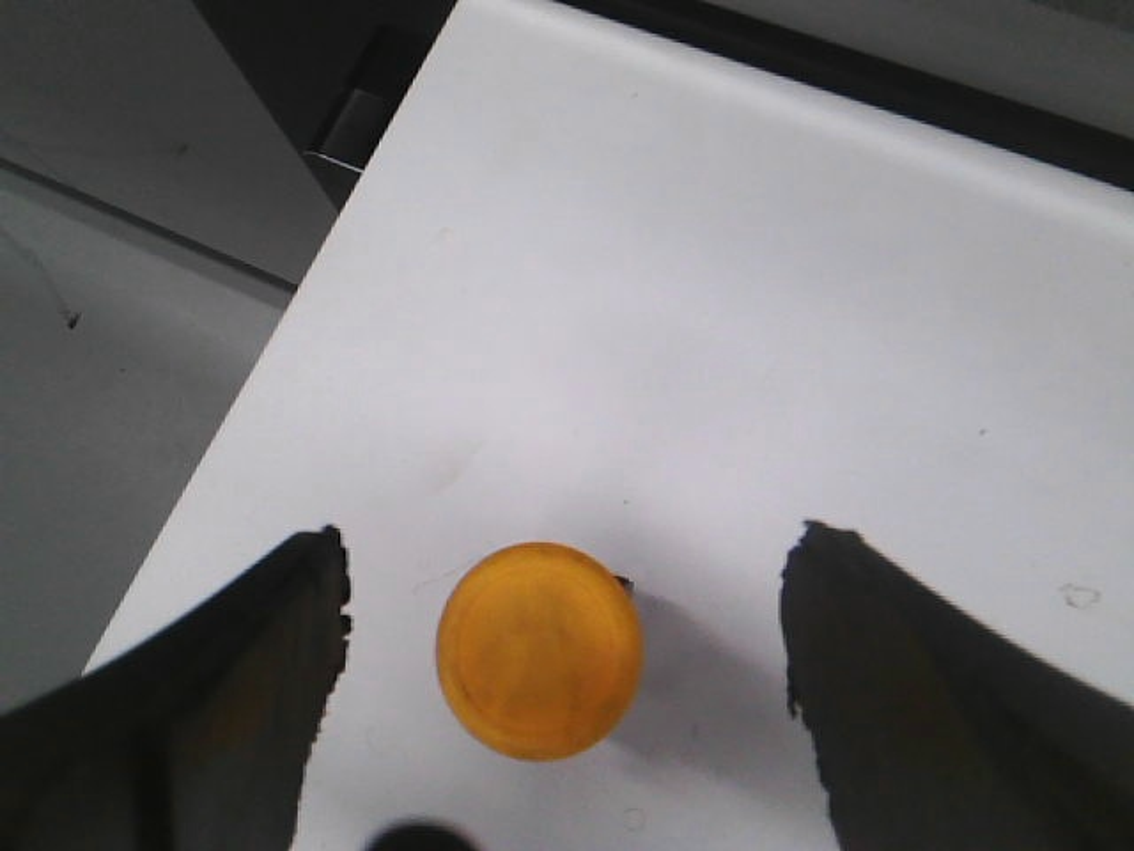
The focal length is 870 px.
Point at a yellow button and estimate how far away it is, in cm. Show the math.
Location: (537, 633)
Edge pixels: (539, 543), (539, 759)
Span in the image = 759 - 543 = 216 px
True span: about 3.8 cm
Distance from the camera = focal length * true span / span in the image = 870 * 3.8 / 216 = 15.3 cm
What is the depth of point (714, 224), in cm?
26.8
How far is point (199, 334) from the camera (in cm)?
111.6
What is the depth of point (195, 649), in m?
0.085
